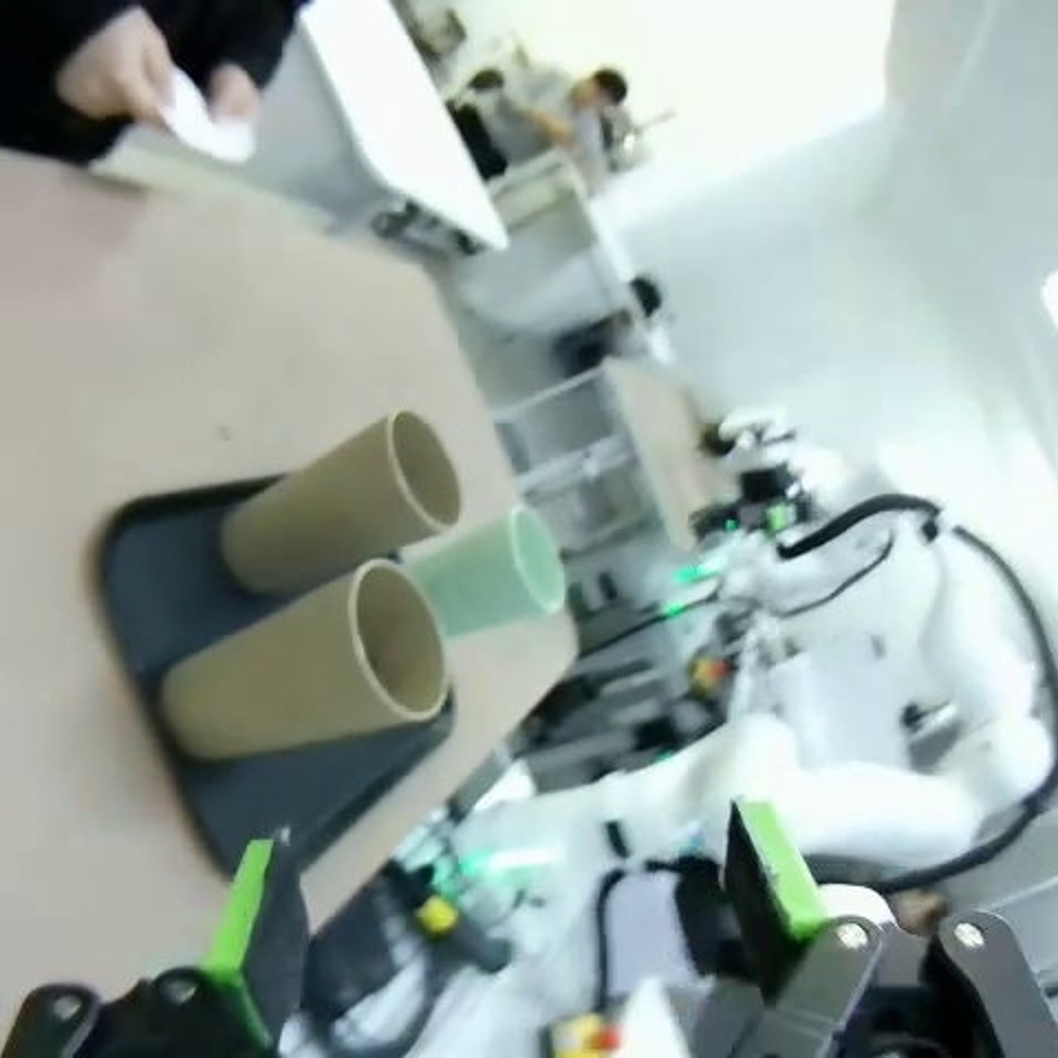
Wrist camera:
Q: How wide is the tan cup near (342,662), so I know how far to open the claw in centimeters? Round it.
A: That'd be about 7 centimetres.
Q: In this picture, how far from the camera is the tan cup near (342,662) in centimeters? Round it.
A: Depth: 39 centimetres.
